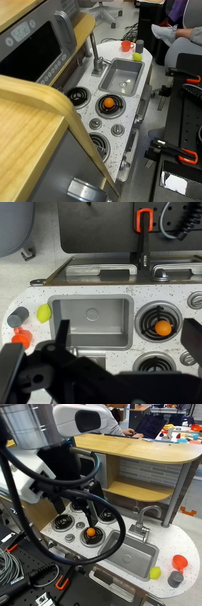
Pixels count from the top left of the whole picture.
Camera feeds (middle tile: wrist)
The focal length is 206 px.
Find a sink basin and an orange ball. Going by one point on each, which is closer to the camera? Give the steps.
Sink basin: at (92, 348), depth ~ 65.0 cm
Orange ball: at (163, 328), depth ~ 58.5 cm
Compare the depths: 58.5 < 65.0
Answer: orange ball
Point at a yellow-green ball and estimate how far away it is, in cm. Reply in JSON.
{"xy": [44, 313], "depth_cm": 58.0}
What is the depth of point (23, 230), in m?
0.654
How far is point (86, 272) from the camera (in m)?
0.693
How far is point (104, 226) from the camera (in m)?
0.392
